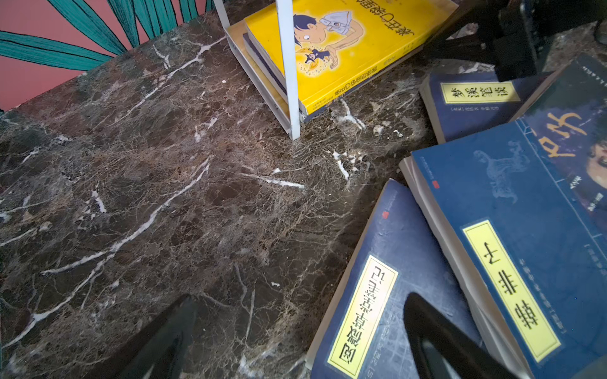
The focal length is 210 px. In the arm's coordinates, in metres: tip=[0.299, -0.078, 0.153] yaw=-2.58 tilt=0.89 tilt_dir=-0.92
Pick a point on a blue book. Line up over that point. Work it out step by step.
Blue book: pixel (399, 266)
Going straight down, the gripper lands at: (309, 293)
Gap right in the picture ≈ 0.088 m
Gap up in the picture ≈ 0.023 m
Picture right, in the arm's axes = (cos(yaw), sin(yaw)) = (cos(-2.58), sin(-2.58)) = (-0.846, -0.533)
Picture up, in the arm's axes = (-sin(yaw), cos(yaw)) = (0.533, -0.846)
Move = gap right × picture right + gap up × picture up = 0.088 × (-0.846, -0.533) + 0.023 × (0.533, -0.846) = (-0.062, -0.066) m
Goal = tip + move = (0.299, -0.078) + (-0.062, -0.066) = (0.237, -0.144) m
Distance to move = √((-0.062)² + (-0.066)²) = 0.091 m
Already lined up (within 0.02 m)? 0.091 ≥ 0.02, so no
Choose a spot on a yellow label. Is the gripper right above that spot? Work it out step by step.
Yellow label: pixel (540, 338)
Going straight down, the gripper lands at: (309, 293)
Gap right in the picture ≈ 0.174 m
Gap up in the picture ≈ -0.027 m
Picture right, in the arm's axes = (cos(yaw), sin(yaw)) = (cos(-2.58), sin(-2.58)) = (-0.846, -0.533)
Picture up, in the arm's axes = (-sin(yaw), cos(yaw)) = (0.533, -0.846)
Move = gap right × picture right + gap up × picture up = 0.174 × (-0.846, -0.533) + (-0.027) × (0.533, -0.846) = (-0.162, -0.070) m
Goal = tip + move = (0.299, -0.078) + (-0.162, -0.070) = (0.137, -0.148) m
Distance to move = √((-0.162)² + (-0.070)²) = 0.176 m
Lined up (within 0.02 m)? 0.176 ≥ 0.02, so no
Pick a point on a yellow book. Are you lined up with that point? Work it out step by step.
Yellow book: pixel (352, 36)
Going straight down, the gripper lands at: (309, 293)
Gap right in the picture ≈ 0.064 m
Gap up in the picture ≈ 0.262 m
Picture right, in the arm's axes = (cos(yaw), sin(yaw)) = (cos(-2.58), sin(-2.58)) = (-0.846, -0.533)
Picture up, in the arm's axes = (-sin(yaw), cos(yaw)) = (0.533, -0.846)
Move = gap right × picture right + gap up × picture up = 0.064 × (-0.846, -0.533) + 0.262 × (0.533, -0.846) = (0.086, -0.256) m
Goal = tip + move = (0.299, -0.078) + (0.086, -0.256) = (0.385, -0.334) m
Distance to move = √(0.086² + (-0.256)²) = 0.270 m
Lined up (within 0.02 m)? 0.270 ≥ 0.02, so no
